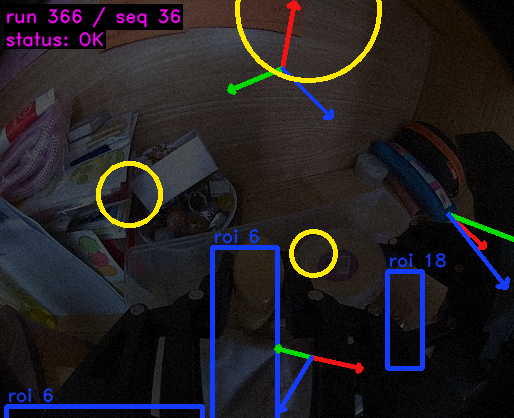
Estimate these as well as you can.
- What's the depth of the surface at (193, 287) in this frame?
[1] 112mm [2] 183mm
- [2] 183mm
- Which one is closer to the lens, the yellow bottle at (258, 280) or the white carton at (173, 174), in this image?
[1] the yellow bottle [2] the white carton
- [1] the yellow bottle
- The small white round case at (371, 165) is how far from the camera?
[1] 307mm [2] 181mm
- [1] 307mm
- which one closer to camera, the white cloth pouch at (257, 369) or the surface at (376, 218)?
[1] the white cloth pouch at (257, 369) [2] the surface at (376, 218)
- [1] the white cloth pouch at (257, 369)
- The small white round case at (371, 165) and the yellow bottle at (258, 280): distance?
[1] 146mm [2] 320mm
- [2] 320mm
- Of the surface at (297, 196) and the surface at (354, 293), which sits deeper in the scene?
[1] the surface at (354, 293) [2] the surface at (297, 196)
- [2] the surface at (297, 196)
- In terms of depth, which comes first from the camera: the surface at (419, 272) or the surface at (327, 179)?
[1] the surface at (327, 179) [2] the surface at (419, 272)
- [2] the surface at (419, 272)
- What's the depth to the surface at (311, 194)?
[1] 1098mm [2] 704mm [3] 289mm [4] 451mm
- [3] 289mm
